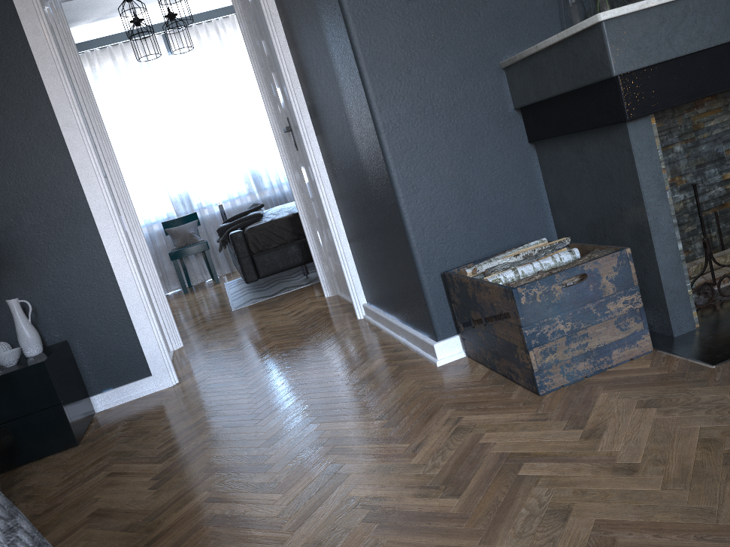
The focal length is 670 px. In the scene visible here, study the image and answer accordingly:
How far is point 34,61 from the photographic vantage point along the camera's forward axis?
306cm

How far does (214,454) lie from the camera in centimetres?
221

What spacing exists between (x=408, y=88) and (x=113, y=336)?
1.91 m

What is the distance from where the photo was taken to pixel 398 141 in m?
2.33

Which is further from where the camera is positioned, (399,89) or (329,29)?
(329,29)

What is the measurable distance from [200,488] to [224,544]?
0.40 m

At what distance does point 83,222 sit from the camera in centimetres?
317

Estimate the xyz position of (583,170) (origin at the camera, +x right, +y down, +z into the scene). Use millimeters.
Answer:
(718, -338, 2205)

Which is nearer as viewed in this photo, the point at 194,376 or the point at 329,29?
the point at 329,29

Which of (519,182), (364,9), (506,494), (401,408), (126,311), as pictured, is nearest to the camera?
(506,494)

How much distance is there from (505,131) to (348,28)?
664 millimetres

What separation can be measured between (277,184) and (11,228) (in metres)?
4.84

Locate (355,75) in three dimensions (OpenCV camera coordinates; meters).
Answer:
(-0.03, -0.70, 2.35)

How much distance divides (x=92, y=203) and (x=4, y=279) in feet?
1.76

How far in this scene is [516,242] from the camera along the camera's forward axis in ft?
8.11

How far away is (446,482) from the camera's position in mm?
1575

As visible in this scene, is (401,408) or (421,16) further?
(421,16)

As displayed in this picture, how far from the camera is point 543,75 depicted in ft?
7.11

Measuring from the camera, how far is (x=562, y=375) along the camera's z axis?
6.23 ft

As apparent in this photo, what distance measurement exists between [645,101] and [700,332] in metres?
0.70

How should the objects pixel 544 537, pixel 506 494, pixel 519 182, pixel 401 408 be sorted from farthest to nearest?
pixel 519 182
pixel 401 408
pixel 506 494
pixel 544 537

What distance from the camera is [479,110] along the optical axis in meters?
2.39

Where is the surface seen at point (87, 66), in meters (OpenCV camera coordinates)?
(-3.02, -2.25, 7.29)
